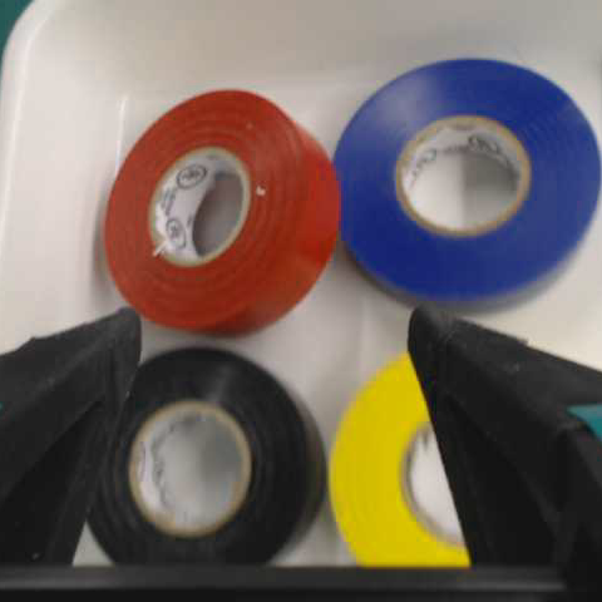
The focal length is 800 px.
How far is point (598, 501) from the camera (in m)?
0.086
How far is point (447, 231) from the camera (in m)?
0.221
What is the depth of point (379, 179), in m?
0.231
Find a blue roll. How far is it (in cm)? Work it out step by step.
Pixel: (529, 119)
Endpoints: (342, 191), (600, 168)
Size in the image = sqrt((600 - 342)^2 + (191 - 168)^2) = 259 px
True size ≈ 7.0 cm
Distance from the camera = focal length * true size / size in the image = 800 * 7.0 / 259 = 21.6 cm
